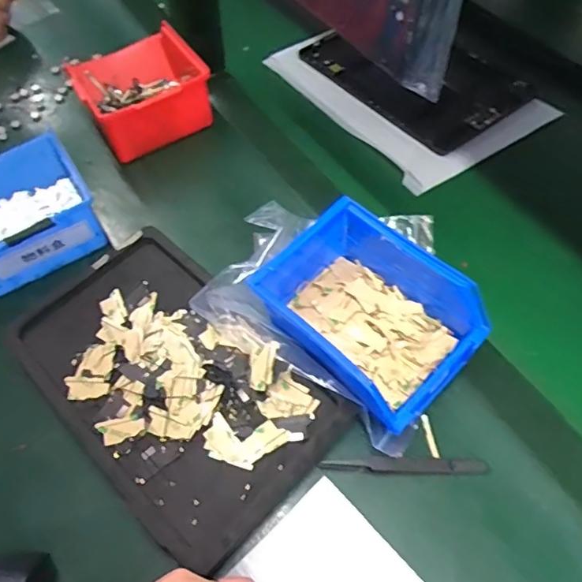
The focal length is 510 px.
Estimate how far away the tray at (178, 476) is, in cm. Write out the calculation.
Edge pixels: (62, 288), (285, 499)
True size across the line of sight ≈ 23.2 cm
Size in the image = √((285 - 62)² + (499 - 288)²) = 307 px
Depth = focal length × true size / size in the image = 510 × 23.2 / 307 = 38.5 cm
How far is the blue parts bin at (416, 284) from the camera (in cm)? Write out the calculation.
Edge pixels: (301, 233), (453, 379)
True size across the line of sight ≈ 15.9 cm
Size in the image = √((453 - 301)² + (379 - 233)²) = 211 px
Depth = focal length × true size / size in the image = 510 × 15.9 / 211 = 38.4 cm
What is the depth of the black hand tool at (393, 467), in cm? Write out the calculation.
Edge pixels: (318, 465), (488, 466)
True size across the line of sight ≈ 11.7 cm
Size in the image = √((488 - 318)² + (466 - 465)²) = 170 px
Depth = focal length × true size / size in the image = 510 × 11.7 / 170 = 35.1 cm
